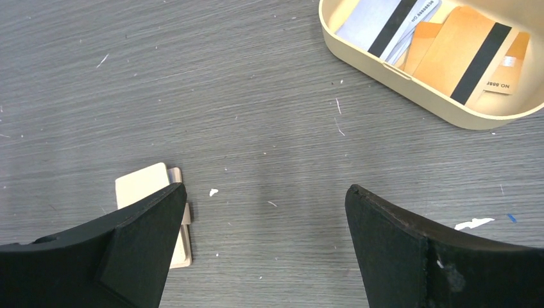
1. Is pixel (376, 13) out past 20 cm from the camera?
yes
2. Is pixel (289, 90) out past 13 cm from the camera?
yes
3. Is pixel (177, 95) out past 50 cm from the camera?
no
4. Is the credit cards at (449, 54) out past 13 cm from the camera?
yes
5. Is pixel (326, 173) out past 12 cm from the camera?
yes
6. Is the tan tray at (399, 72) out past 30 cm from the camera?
no
